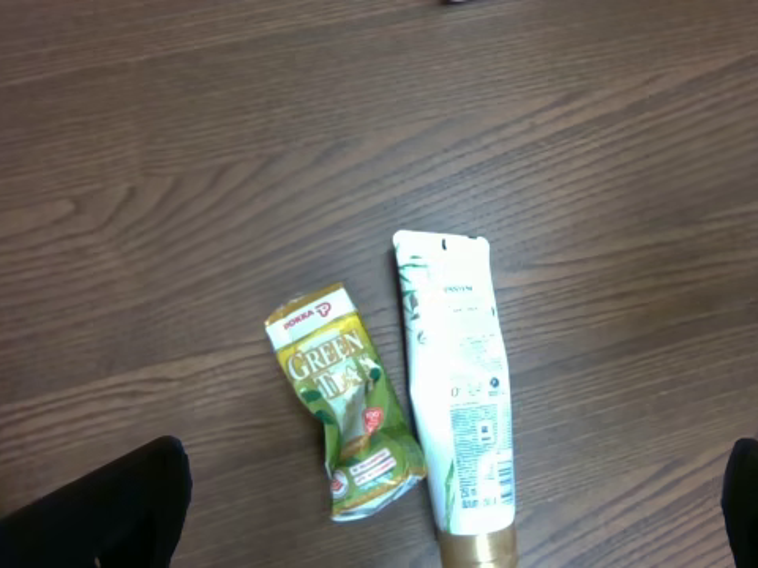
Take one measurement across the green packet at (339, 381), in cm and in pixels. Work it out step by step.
True span ≈ 12.7 cm
Endpoints: (309, 295), (384, 505)
Apparent span = √((384 - 309)² + (505 - 295)²) = 223 px
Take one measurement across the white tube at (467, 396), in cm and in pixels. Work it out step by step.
True span ≈ 5.9 cm
Endpoints: (412, 403), (508, 392)
Apparent span = √((508 - 412)² + (403 - 392)²) = 97 px
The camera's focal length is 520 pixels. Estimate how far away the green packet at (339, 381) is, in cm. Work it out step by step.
Depth = focal length × true span / apparent span = 520 × 12.7 / 223 = 29.6 cm
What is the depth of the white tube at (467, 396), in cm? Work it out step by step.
Depth = focal length × true span / apparent span = 520 × 5.9 / 97 = 31.6 cm
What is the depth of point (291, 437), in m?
0.333
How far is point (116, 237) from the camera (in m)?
0.336
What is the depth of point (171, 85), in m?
0.355
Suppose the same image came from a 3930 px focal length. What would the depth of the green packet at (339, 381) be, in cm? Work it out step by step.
Depth = focal length × true span / apparent span = 3930 × 12.7 / 223 = 223.8 cm
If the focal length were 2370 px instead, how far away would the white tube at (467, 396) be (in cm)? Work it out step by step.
Depth = focal length × true span / apparent span = 2370 × 5.9 / 97 = 144.2 cm
